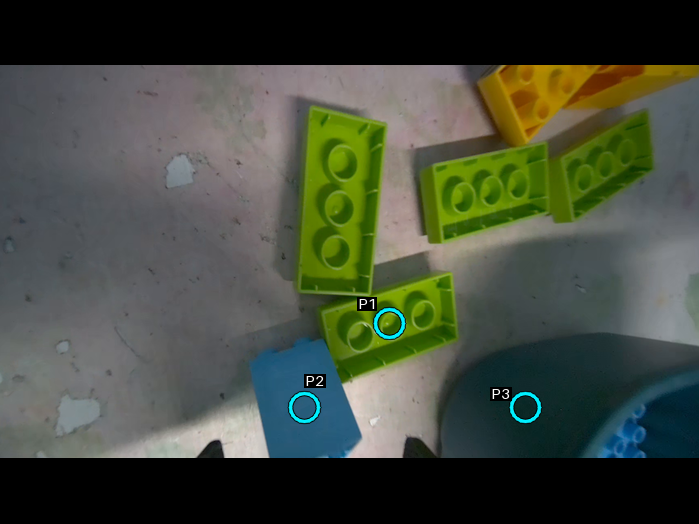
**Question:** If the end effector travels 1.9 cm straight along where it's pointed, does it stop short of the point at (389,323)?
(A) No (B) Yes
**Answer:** (B) Yes

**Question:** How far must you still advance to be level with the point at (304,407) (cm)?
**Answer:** 0.9 cm.

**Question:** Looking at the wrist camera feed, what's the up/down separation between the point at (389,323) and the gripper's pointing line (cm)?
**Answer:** 1.9 cm up.

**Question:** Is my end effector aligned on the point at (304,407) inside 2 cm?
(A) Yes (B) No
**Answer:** (A) Yes

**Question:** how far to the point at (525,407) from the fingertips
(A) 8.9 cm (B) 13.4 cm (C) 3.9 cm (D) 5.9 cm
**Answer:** (A) 8.9 cm

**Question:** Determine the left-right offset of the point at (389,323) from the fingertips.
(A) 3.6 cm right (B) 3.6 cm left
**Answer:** (A) 3.6 cm right

